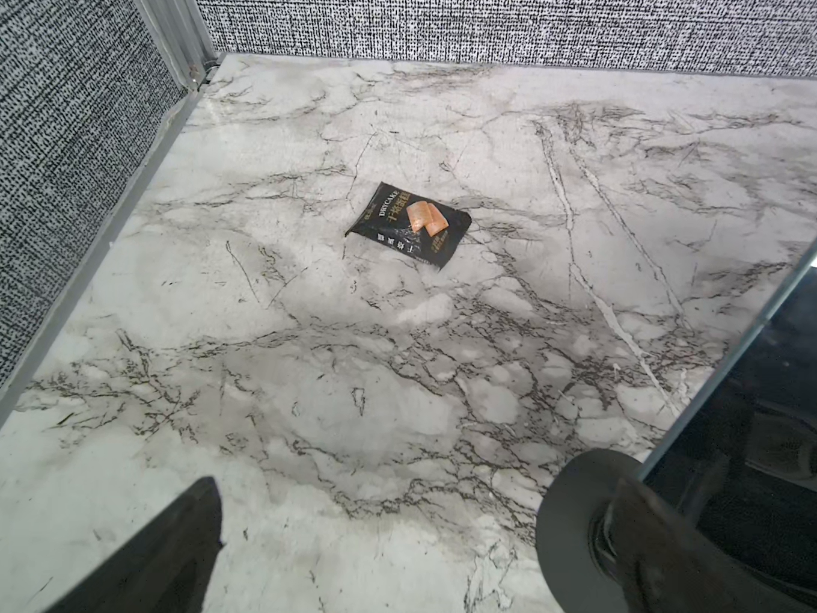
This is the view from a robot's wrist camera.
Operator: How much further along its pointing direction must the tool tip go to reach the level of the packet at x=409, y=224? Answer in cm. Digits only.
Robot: 20.1
